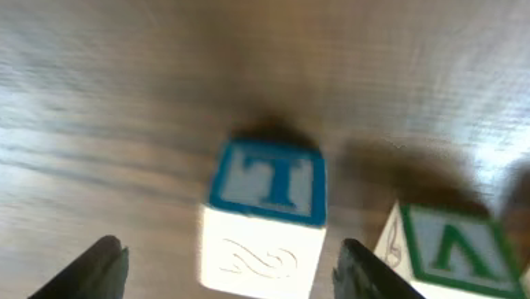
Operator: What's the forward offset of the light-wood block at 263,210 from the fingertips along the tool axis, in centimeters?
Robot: 1.5 cm
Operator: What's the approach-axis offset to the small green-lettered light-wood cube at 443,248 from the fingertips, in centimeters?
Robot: 2.0 cm
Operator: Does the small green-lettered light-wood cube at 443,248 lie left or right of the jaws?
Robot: right
